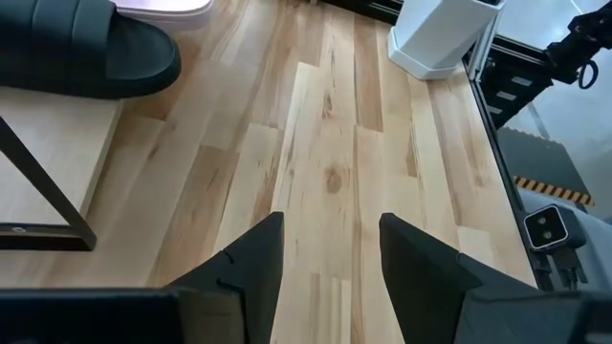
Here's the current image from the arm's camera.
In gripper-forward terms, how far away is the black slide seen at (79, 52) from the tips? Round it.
Roughly 17 centimeters.
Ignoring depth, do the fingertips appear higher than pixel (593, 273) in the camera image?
Yes.
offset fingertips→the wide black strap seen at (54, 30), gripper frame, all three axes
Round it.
Left 21 centimeters, up 8 centimeters and forward 16 centimeters.
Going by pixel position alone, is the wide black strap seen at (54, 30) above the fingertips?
Yes.
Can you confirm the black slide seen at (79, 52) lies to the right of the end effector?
No.
